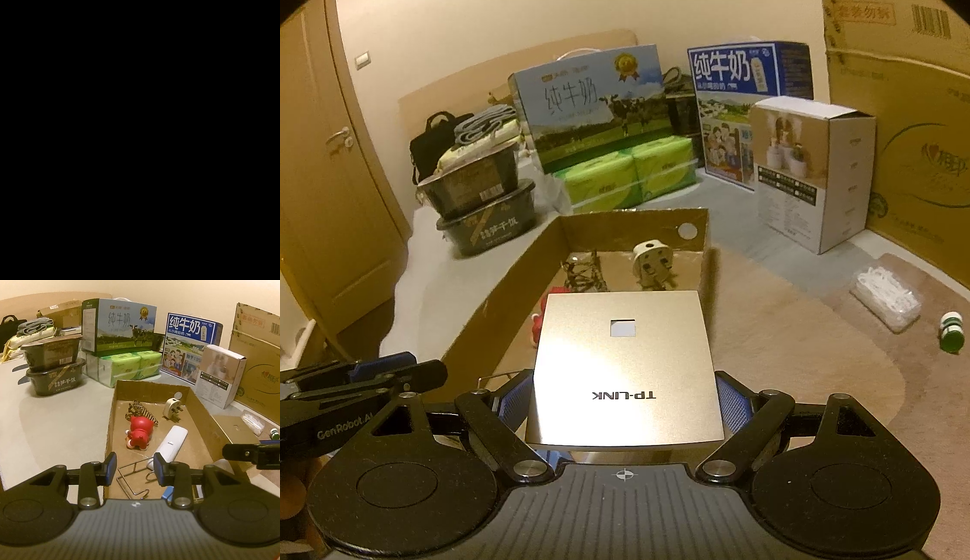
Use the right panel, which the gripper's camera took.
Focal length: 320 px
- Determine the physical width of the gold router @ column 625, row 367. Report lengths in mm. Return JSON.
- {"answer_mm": 75}
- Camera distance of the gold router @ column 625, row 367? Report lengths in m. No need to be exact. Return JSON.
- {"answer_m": 0.13}
